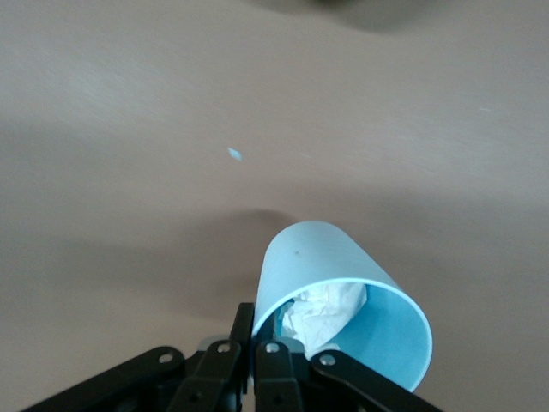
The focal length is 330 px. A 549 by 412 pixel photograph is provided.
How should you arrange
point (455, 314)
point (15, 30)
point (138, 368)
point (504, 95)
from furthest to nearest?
point (455, 314) → point (504, 95) → point (15, 30) → point (138, 368)

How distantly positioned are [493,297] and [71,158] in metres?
0.335

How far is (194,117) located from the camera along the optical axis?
0.225 metres

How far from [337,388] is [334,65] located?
19.7 centimetres

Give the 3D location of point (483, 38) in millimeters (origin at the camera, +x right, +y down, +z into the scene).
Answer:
(143, -119, 228)

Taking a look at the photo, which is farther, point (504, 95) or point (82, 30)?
point (504, 95)

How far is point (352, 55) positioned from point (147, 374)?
0.218m

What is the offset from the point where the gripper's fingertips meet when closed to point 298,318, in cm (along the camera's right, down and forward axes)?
(2.1, -0.5, 1.3)

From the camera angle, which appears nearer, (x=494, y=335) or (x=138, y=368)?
(x=138, y=368)

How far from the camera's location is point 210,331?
0.835 feet

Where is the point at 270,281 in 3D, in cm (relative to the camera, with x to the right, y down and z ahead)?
(-0.3, 3.3, 15.2)

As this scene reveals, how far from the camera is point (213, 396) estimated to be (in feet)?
0.284

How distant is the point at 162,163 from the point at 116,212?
48mm

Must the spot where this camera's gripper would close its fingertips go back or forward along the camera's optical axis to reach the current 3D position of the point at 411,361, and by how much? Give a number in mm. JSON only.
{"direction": "back", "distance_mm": 22}

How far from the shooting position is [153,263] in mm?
241

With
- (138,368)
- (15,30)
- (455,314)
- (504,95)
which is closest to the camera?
(138,368)

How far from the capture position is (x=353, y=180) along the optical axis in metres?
0.240

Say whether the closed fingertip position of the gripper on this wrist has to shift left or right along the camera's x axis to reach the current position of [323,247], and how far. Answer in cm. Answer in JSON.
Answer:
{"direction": "right", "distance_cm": 3.4}

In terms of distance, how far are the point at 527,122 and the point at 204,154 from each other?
9.27 inches

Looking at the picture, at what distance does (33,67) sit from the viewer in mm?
212

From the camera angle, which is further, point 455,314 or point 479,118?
point 455,314

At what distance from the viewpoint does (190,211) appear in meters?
0.236

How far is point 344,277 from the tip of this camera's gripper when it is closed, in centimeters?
6.4

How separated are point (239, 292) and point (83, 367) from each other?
0.134 m

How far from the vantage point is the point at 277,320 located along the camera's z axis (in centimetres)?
16.1

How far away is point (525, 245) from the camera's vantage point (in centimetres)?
26.0

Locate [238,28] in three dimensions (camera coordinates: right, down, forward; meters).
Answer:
(-0.025, -0.118, 0.216)
